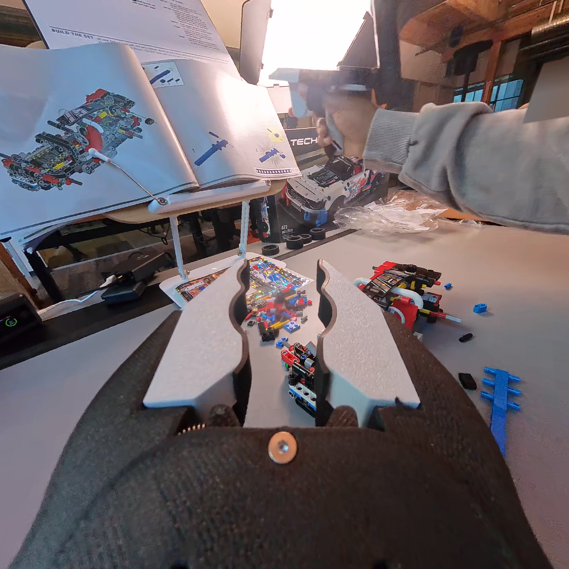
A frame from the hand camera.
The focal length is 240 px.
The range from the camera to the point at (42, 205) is 27.1 centimeters.
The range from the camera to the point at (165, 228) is 397.7 centimeters.
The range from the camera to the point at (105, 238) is 391.5 centimeters.
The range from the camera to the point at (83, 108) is 29.3 centimeters.
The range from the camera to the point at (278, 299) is 36.6 centimeters.
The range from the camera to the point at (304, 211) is 64.4 centimeters.
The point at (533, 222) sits 31.3 centimeters from the camera.
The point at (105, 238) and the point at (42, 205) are 456.2 centimeters apart.
